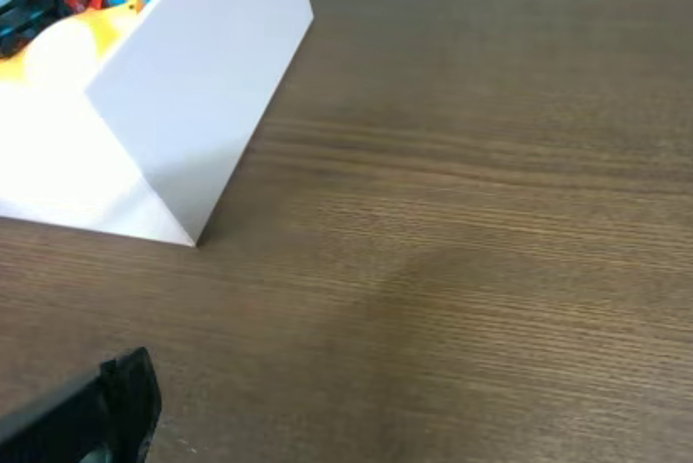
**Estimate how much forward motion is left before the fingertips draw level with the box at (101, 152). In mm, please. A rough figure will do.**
131 millimetres

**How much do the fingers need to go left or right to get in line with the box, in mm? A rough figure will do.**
left by 130 millimetres

